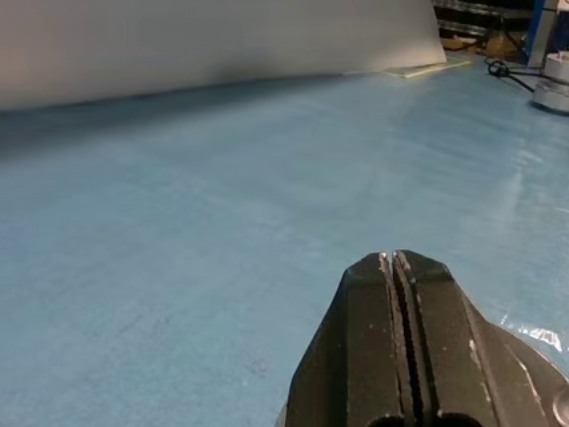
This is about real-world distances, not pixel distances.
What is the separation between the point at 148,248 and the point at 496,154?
0.376m

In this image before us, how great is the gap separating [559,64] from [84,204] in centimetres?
64.3

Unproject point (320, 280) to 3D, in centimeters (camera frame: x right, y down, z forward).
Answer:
(2.1, 3.8, 30.2)

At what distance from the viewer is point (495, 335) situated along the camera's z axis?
0.236 feet

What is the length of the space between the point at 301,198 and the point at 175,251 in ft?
0.377

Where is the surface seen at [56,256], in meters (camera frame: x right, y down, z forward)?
(-0.123, 0.024, 0.301)

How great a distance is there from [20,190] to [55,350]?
6.44 inches

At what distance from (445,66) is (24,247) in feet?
2.636

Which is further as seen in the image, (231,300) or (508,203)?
(508,203)

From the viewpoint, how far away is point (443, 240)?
1.175 ft

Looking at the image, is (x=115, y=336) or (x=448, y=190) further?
(x=448, y=190)

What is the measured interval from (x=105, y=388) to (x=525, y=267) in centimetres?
26.2

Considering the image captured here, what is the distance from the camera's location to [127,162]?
420mm

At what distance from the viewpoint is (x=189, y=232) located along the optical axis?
33.7cm

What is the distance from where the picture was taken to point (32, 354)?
237 mm

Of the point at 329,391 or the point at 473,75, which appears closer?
the point at 329,391

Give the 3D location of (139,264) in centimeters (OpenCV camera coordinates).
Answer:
(-7.9, 2.8, 30.1)

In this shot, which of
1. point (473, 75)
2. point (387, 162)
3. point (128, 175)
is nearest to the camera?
point (128, 175)

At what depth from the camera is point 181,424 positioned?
210 mm

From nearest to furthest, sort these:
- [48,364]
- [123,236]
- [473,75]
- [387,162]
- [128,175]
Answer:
[48,364] < [123,236] < [128,175] < [387,162] < [473,75]

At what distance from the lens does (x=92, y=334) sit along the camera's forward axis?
250 mm

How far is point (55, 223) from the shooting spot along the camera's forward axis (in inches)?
13.07

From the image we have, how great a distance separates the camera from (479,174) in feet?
1.556
